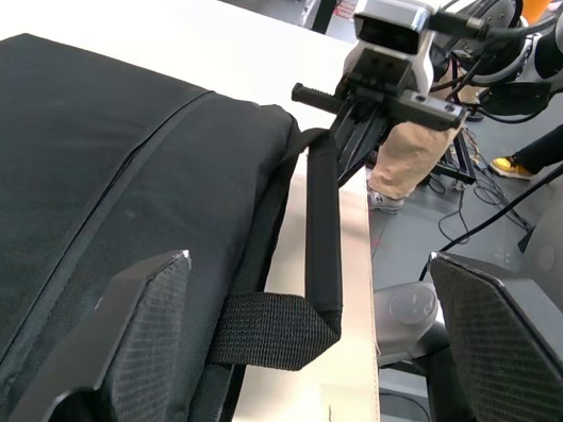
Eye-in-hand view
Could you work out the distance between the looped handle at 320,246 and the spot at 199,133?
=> 12.3 cm or so.
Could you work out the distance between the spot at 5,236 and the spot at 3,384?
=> 7.7 cm or so.
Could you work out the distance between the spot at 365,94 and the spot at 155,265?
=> 22.3 cm or so.
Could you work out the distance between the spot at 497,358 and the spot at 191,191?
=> 20.5 cm or so.
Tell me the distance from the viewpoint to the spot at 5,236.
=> Maybe 19.9 cm.
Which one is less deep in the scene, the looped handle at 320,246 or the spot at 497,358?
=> The spot at 497,358 is closer.
